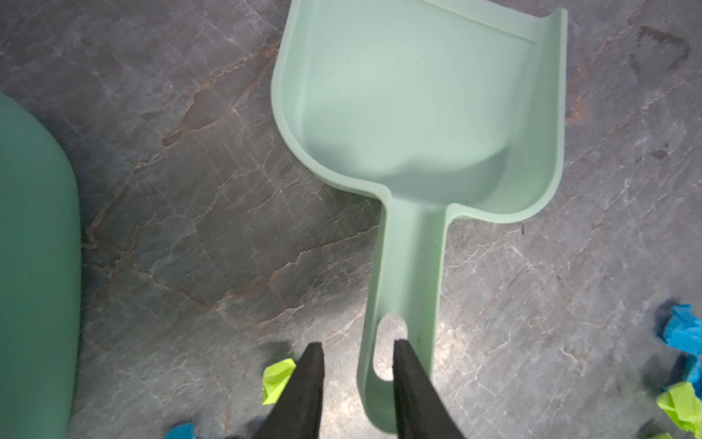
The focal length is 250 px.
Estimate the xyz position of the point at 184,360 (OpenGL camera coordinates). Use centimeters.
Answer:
(-8.2, -6.5, -12.7)

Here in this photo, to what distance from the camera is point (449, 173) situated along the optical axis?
13.9cm

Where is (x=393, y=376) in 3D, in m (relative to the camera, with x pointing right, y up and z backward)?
(0.013, -0.044, -0.076)

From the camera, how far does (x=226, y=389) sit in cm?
12.9

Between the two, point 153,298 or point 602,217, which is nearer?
point 153,298

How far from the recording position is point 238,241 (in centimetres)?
13.0

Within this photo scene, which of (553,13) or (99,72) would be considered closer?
(99,72)

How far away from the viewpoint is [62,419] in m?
0.112

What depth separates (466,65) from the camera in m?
0.142

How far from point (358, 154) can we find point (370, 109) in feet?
0.079

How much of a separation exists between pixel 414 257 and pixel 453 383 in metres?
0.091

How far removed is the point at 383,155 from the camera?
135 millimetres

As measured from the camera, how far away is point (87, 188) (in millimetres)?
121

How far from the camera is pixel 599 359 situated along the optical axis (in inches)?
6.13

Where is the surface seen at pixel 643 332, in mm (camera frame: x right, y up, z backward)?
(187, -67, -160)

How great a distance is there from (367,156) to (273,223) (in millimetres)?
59

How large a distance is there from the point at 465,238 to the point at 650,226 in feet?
0.423

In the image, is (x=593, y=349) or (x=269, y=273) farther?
(x=593, y=349)

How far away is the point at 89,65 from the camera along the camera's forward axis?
121mm

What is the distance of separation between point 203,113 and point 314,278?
0.097m

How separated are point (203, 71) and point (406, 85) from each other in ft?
0.347
